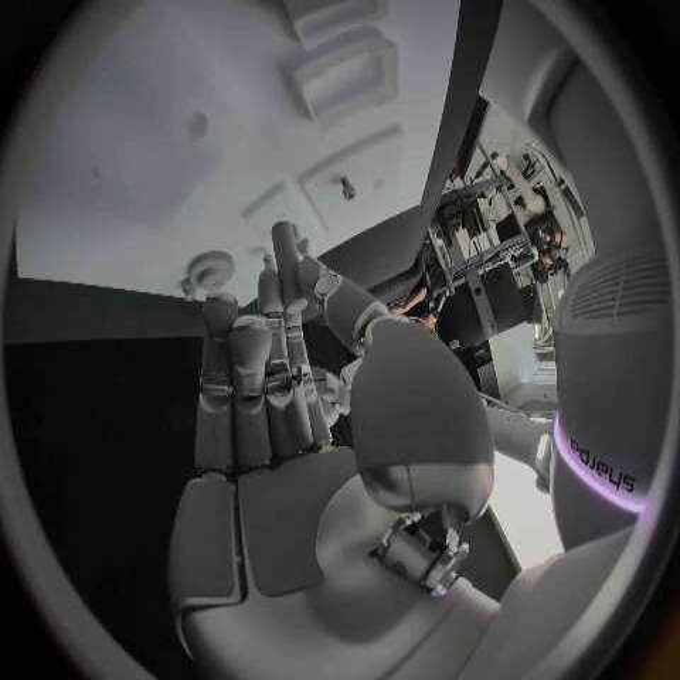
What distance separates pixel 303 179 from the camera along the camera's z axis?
162 millimetres

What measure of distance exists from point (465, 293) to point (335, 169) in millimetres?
1213

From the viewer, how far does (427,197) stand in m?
0.276

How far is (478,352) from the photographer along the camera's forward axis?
295.1 centimetres

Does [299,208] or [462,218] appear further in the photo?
[462,218]

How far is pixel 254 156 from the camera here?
11.9 centimetres

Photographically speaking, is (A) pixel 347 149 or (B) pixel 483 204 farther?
(B) pixel 483 204

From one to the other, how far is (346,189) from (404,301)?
4.895ft

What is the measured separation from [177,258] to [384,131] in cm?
24.4

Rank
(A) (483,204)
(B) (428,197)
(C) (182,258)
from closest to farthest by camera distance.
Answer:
(C) (182,258) < (B) (428,197) < (A) (483,204)

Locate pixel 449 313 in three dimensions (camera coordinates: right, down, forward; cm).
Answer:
(75.5, -13.0, 111.1)

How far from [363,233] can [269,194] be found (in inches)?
7.89

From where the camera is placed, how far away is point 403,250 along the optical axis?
18.78 inches

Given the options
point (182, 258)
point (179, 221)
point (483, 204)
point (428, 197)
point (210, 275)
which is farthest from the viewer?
point (483, 204)

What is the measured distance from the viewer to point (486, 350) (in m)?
2.888

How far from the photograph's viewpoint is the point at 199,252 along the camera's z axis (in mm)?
180

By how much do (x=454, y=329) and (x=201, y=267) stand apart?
1.293 meters

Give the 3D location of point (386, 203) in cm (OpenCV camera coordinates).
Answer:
(7.6, -16.1, 25.0)

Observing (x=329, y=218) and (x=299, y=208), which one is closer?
(x=299, y=208)

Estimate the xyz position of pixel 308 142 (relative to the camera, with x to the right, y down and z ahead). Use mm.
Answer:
(-22, -133, 127)

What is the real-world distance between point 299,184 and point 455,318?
1229mm

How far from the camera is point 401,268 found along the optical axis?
0.661m

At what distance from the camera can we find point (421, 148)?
16.5cm
